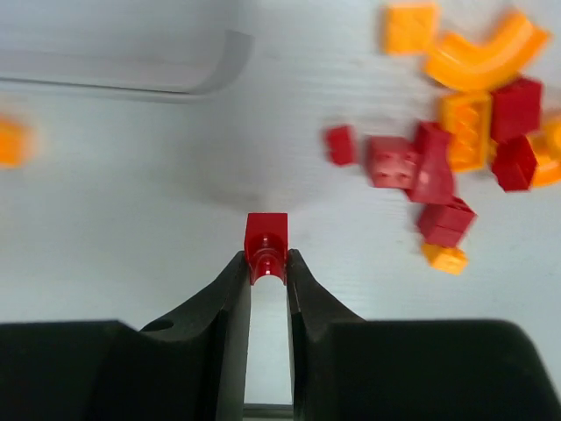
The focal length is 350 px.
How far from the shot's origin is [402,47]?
0.121 metres

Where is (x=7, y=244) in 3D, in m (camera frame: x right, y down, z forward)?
(-0.140, 0.016, 0.175)

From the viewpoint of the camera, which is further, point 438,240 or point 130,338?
point 438,240

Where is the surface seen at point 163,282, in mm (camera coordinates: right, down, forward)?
(-66, 39, 191)

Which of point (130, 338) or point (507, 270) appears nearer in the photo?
point (130, 338)

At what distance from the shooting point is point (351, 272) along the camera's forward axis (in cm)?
19.0

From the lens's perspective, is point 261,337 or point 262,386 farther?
point 262,386

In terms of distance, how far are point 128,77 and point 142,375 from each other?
0.414 ft

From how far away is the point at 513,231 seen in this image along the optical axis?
0.581 feet

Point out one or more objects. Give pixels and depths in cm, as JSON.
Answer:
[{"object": "small red lego", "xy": [266, 243], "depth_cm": 13.8}]

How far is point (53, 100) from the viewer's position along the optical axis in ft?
0.451

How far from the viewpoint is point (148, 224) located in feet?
0.559

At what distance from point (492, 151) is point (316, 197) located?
0.077m

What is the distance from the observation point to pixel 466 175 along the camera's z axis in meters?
0.159

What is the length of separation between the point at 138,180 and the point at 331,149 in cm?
8.8

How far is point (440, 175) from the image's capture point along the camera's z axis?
5.56 inches

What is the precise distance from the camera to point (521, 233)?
0.178 meters

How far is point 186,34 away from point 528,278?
0.701 feet
